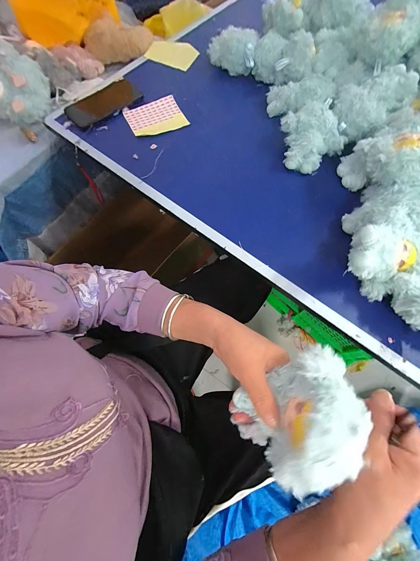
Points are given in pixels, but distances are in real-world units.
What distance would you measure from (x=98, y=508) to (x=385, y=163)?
55.8cm

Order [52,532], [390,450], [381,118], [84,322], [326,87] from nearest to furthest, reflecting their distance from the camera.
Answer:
[52,532]
[390,450]
[84,322]
[381,118]
[326,87]

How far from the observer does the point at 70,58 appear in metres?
0.558

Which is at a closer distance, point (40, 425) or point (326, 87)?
point (40, 425)

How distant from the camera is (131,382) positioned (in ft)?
1.229

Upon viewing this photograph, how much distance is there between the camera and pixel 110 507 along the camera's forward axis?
21.5 centimetres

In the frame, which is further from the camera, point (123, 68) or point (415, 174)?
point (123, 68)

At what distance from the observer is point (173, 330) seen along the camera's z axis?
0.328 metres

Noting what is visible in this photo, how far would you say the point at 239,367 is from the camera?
0.834ft

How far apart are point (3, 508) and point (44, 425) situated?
5.1 centimetres

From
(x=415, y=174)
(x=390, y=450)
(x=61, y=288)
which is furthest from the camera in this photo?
(x=415, y=174)

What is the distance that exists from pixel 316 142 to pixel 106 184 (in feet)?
1.800

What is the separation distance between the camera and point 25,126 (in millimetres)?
531

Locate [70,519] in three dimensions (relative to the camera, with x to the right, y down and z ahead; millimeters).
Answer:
(-108, 184, 181)

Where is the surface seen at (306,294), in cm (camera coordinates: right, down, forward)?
(15.6, 2.3, 38.0)

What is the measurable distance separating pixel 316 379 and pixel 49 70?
0.769 meters

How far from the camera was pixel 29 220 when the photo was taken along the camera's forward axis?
564 mm

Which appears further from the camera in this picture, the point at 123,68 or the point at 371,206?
the point at 123,68

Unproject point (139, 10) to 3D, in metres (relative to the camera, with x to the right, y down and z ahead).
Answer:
(-0.321, -1.225, 1.065)

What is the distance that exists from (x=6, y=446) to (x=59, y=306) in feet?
0.475

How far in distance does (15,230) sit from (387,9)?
88.0 centimetres

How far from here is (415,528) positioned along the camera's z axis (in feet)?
2.211

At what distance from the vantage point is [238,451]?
0.369 meters
